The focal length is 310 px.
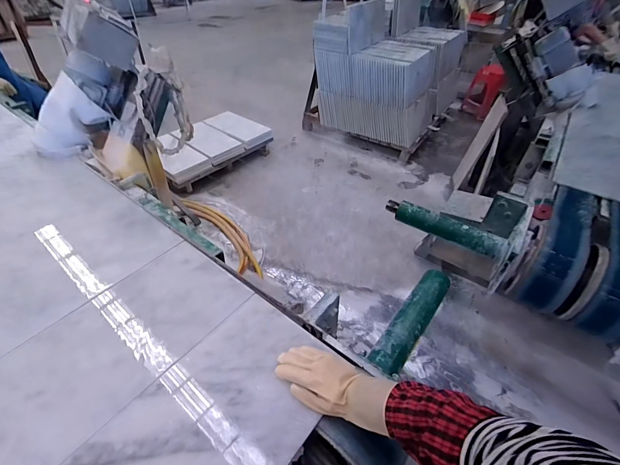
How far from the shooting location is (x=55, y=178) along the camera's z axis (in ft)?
3.950

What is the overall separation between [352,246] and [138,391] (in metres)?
1.591

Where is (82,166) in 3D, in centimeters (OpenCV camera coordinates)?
(-92.9, -26.8, 126.3)

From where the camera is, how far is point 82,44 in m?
1.065

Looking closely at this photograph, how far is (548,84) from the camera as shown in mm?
2027

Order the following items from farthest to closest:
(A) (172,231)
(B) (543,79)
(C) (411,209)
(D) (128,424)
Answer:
(B) (543,79), (C) (411,209), (A) (172,231), (D) (128,424)

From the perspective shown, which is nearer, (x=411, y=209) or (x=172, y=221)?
(x=172, y=221)

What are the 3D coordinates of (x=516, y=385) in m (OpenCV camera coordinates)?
(0.886, 0.655, 1.329)

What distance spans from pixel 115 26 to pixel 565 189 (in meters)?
1.841

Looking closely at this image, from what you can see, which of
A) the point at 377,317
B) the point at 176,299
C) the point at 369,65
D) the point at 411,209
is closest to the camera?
the point at 176,299

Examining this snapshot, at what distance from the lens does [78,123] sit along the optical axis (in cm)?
127.2

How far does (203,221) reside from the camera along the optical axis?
2.158 meters

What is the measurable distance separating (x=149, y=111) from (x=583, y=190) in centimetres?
181.4

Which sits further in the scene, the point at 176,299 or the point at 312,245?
the point at 312,245

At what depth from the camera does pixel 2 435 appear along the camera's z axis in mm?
564

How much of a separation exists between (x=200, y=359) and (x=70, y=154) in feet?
3.815

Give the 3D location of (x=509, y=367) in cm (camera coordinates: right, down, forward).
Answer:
(90.9, 61.7, 141.0)

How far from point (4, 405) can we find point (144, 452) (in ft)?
1.038

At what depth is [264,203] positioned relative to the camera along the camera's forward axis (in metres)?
2.382

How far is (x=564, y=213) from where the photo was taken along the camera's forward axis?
113.5 cm

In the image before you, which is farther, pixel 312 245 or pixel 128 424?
pixel 312 245

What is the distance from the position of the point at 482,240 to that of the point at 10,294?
1456 millimetres

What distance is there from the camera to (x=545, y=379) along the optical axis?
136.1 centimetres
